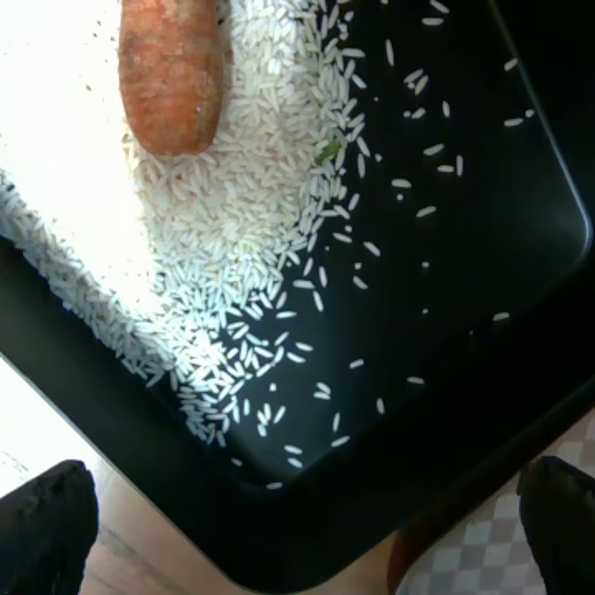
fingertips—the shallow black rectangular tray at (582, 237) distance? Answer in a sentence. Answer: Right now, the shallow black rectangular tray is 16.6 centimetres from the gripper tips.
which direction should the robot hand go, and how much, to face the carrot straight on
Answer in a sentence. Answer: In the plane normal to the approach direction, the tool must move to align with the carrot by 3.2 centimetres to the left and 6.9 centimetres up.
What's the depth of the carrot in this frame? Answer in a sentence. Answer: The carrot sits 13.0 centimetres from the camera.
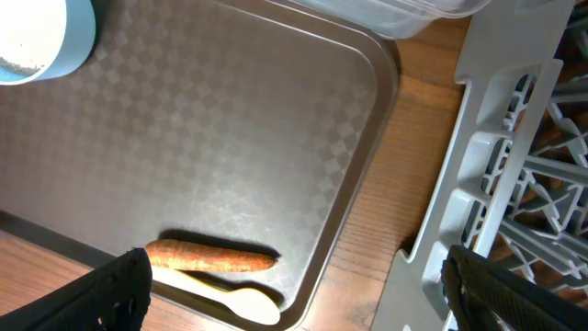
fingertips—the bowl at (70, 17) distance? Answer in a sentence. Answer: Right now, the bowl is 26.6 centimetres from the gripper tips.
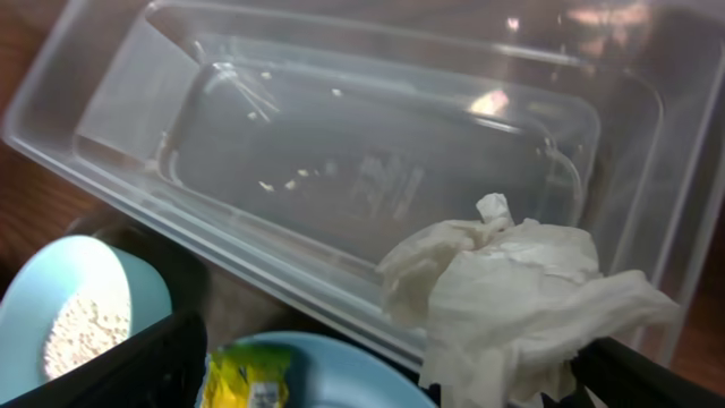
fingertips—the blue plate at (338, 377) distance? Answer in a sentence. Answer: Right now, the blue plate at (338, 377) is 12.7 centimetres from the gripper tips.
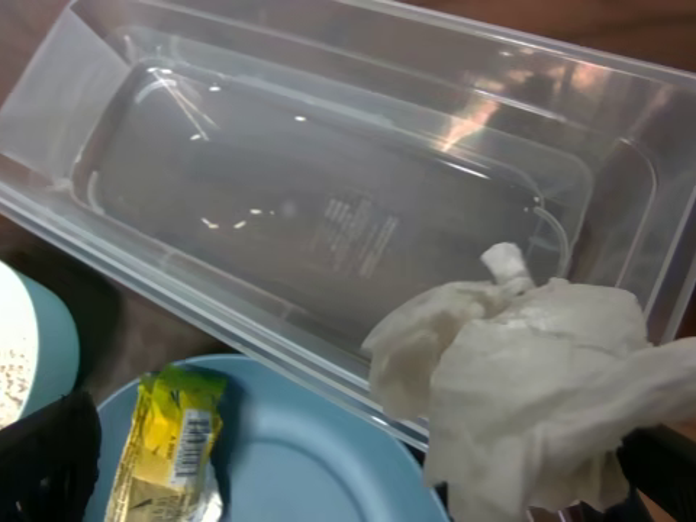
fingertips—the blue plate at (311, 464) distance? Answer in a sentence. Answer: Right now, the blue plate is 15.6 centimetres from the gripper tips.
